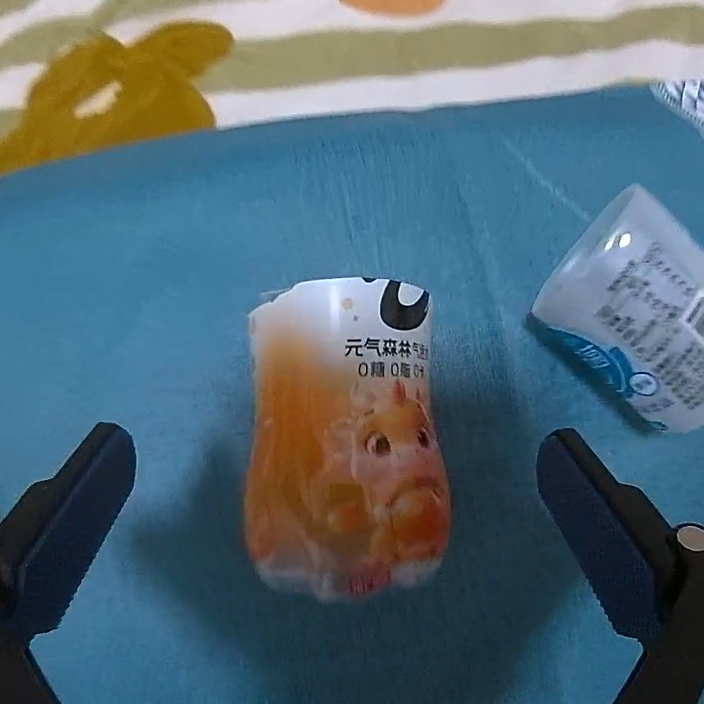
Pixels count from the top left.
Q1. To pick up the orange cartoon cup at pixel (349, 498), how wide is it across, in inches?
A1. 2.0 inches.

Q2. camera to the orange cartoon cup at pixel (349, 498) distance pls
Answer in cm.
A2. 11.6 centimetres.

